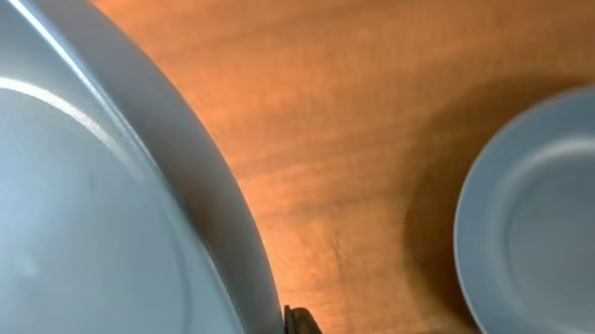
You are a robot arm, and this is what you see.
distance from camera to the spot at (243, 332)?
=> I'd say 66 millimeters.
Could you work out the distance between the spot at (512, 296) and the spot at (243, 332)?
=> approx 282 millimeters
From where this photo was taken, how far away is the spot at (455, 125)?
=> About 328 millimeters.
Is the spot at (141, 303) nearer to the camera than the spot at (512, 296), or the other way round?
=> The spot at (141, 303) is the nearer one.
From the camera, how far is the spot at (193, 309)?
=> Approximately 118 millimeters.
If I'm looking through this camera, how far away is the spot at (233, 124)?
=> 367 millimeters or so.
